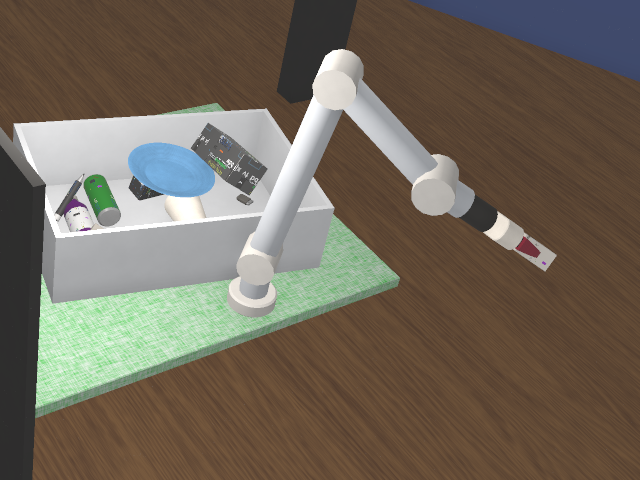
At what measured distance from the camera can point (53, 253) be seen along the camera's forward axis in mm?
2010

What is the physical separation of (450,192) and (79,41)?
10.598 feet

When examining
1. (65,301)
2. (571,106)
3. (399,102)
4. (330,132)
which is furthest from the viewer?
(571,106)

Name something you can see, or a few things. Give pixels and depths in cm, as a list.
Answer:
- box (229, 159): 222.4 cm
- can (102, 200): 228.1 cm

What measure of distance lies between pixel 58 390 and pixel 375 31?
3.790 meters

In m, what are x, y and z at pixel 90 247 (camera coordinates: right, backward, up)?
(-0.450, -2.023, -0.015)

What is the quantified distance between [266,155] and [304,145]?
0.599 meters

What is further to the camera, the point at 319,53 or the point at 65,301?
the point at 319,53

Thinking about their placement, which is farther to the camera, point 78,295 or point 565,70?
point 565,70

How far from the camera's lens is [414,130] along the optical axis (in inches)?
182.68

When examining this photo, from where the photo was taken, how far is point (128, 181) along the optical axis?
2441mm

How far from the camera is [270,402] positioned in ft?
10.411

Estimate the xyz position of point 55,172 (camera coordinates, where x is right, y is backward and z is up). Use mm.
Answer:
(-603, -2353, 154)

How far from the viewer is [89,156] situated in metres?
2.363

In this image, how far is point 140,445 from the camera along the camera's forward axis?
9.659 feet

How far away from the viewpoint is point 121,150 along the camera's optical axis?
238.9cm

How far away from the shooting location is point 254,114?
2482 mm

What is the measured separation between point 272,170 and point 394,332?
48.17 inches
